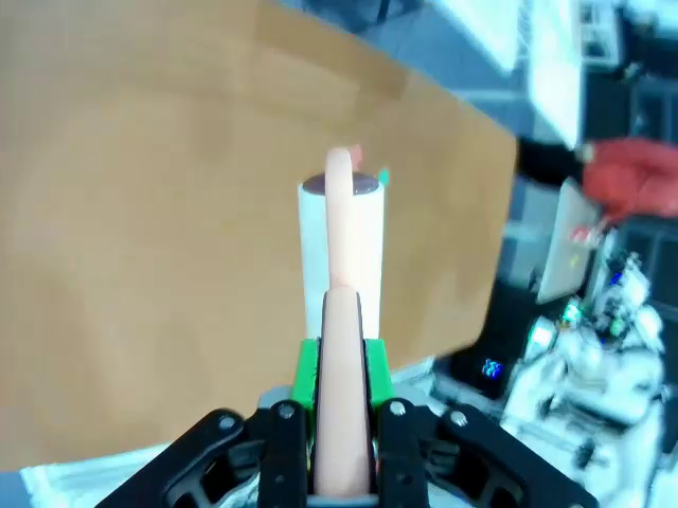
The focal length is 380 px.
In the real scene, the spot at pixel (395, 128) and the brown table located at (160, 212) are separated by 39.0 cm, point to point.
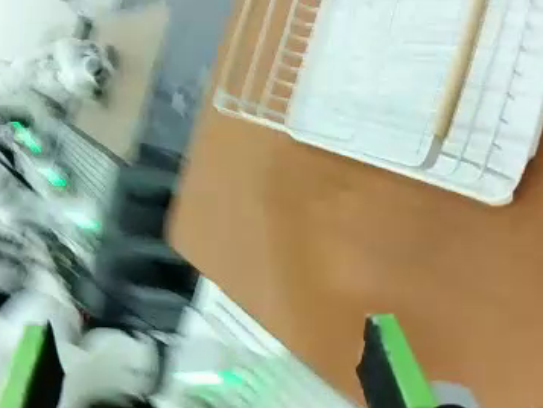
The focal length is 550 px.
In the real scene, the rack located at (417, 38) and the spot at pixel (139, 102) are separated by 127.2 cm, point to point.
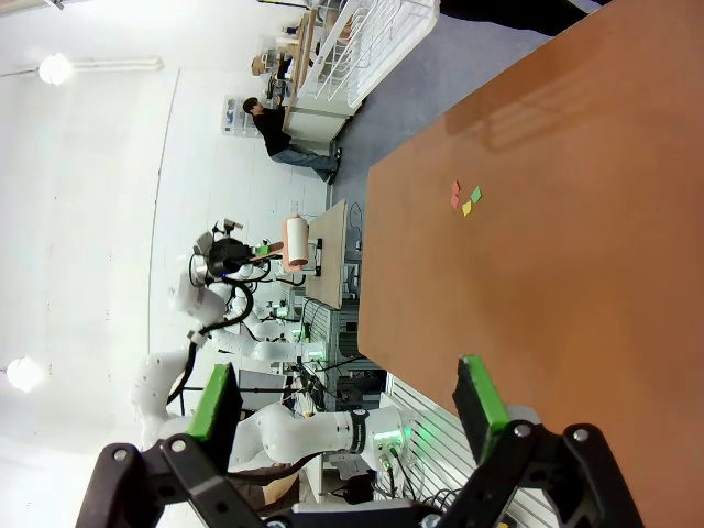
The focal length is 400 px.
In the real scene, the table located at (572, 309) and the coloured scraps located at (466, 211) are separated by 33.0 cm, point to point.
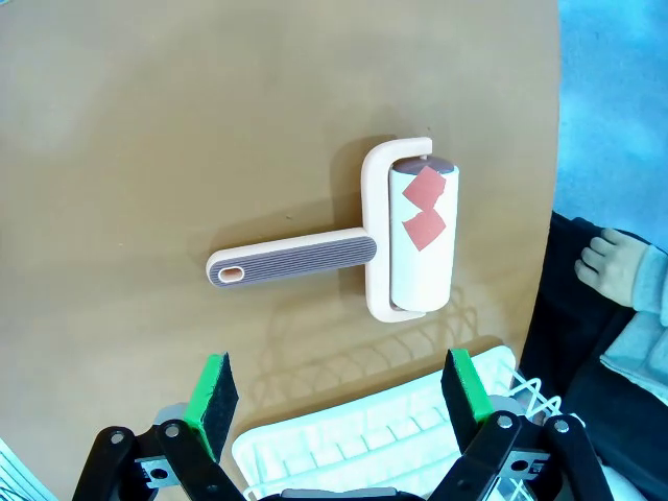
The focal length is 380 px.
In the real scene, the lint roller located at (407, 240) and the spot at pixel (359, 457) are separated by 19.2 cm, point to point.
